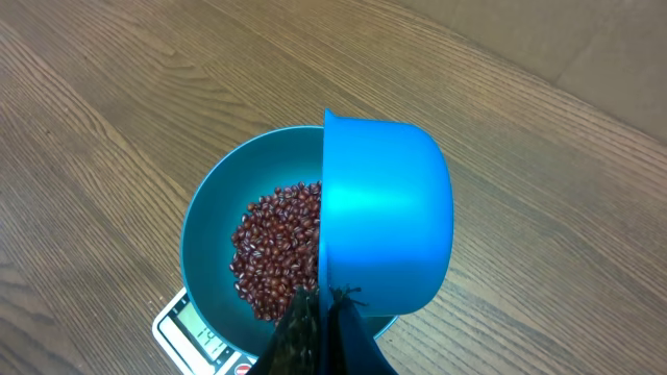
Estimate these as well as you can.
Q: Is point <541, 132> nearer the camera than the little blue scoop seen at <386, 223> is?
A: no
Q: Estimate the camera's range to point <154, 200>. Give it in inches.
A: 14.2
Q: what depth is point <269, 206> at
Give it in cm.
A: 30.0
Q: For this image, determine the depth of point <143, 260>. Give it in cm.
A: 33.4
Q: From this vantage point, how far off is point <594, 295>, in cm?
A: 30.3
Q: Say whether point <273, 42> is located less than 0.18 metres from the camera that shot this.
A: no
